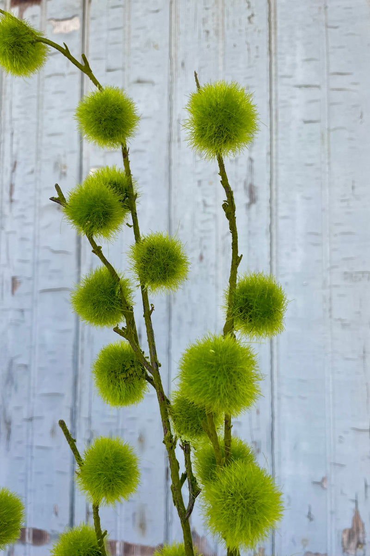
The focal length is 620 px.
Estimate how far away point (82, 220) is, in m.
0.329
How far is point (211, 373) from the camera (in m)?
0.280
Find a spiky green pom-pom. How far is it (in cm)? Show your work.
Pixel: (242, 504)
Edge pixels: (239, 459), (245, 548)
Size in the image = √((245 − 239)² + (548 − 459)²) = 89 px
True size ≈ 4.3 cm
Distance from the camera = focal length × true size / size in the image = 620 × 4.3 / 89 = 30.0 cm
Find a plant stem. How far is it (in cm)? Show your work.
Pixel: (233, 232)
Edge pixels: (218, 154), (233, 337)
Size in the image = √((233 − 218)² + (337 − 154)²) = 184 px
True size ≈ 9.5 cm
Distance from the camera = focal length × true size / size in the image = 620 × 9.5 / 184 = 32.0 cm
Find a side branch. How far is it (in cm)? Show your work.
Pixel: (190, 480)
Edge pixels: (187, 442), (189, 516)
Size in the image = √((189 − 187)² + (516 − 442)²) = 74 px
True size ≈ 4.1 cm
Distance from the camera = focal length × true size / size in the image = 620 × 4.1 / 74 = 34.4 cm
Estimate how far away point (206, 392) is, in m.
0.281
